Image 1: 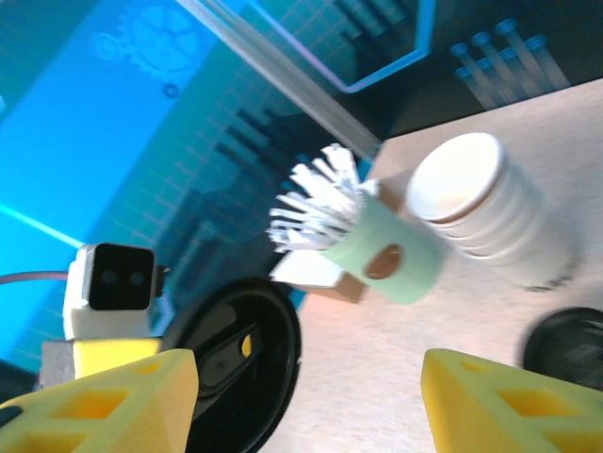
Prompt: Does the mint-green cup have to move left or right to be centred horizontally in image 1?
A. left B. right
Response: A

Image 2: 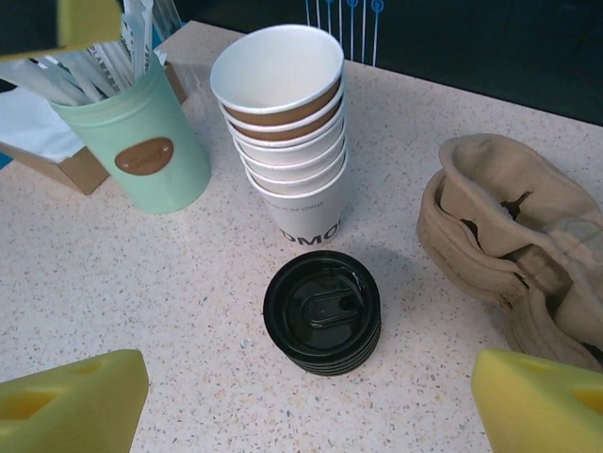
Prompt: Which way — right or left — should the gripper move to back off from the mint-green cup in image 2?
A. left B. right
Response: B

